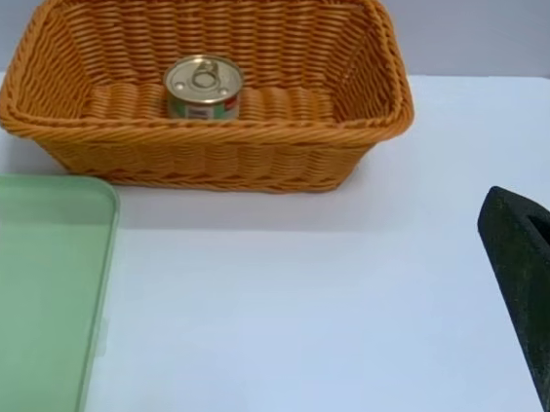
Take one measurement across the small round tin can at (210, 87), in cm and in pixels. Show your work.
Actual span ≈ 6.2 cm
Endpoints: (166, 87), (242, 87)
Span in pixels = 242 − 166 = 76 px
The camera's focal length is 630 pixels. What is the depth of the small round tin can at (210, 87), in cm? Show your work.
Distance = focal length × actual span / span in pixels = 630 × 6.2 / 76 = 51.4 cm
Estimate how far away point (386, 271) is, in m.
0.447
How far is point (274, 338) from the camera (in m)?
0.414
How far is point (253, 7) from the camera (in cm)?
54.5
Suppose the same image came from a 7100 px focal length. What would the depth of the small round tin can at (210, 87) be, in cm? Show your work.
Distance = focal length × actual span / span in pixels = 7100 × 6.2 / 76 = 579.2 cm
